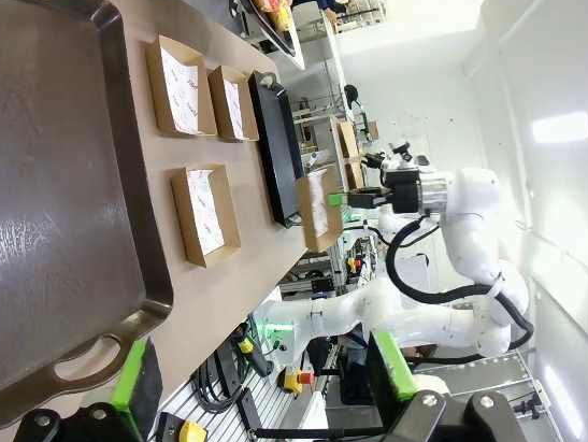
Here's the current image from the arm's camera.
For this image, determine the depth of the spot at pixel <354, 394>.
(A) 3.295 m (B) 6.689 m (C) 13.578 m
(A) 3.295 m
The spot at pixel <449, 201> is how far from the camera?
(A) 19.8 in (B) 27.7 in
(B) 27.7 in
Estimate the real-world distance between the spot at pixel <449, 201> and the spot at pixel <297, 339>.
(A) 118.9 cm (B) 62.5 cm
(B) 62.5 cm
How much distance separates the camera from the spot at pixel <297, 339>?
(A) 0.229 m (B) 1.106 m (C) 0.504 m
(B) 1.106 m
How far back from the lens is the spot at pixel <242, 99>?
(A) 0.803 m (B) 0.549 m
(A) 0.803 m
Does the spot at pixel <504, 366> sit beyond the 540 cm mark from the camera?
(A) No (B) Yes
(A) No
